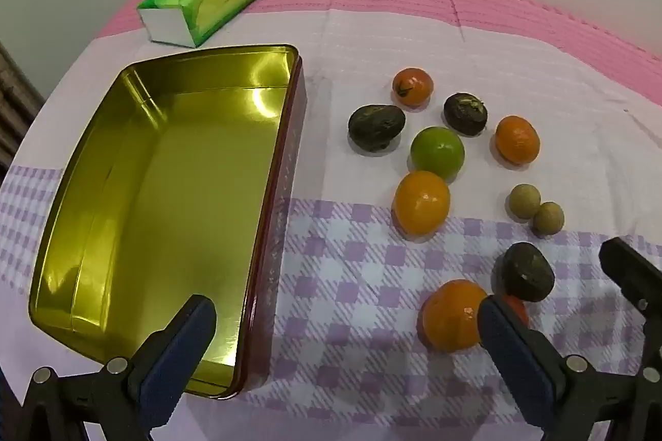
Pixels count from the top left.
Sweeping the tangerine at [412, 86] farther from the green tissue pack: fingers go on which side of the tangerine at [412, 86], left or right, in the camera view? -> Left
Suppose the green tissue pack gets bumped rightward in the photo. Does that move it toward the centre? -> Yes
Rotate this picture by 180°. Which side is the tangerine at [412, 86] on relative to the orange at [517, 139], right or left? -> Right
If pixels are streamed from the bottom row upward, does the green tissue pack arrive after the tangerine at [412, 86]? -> Yes
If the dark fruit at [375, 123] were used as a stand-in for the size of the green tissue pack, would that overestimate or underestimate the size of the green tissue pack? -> Underestimate
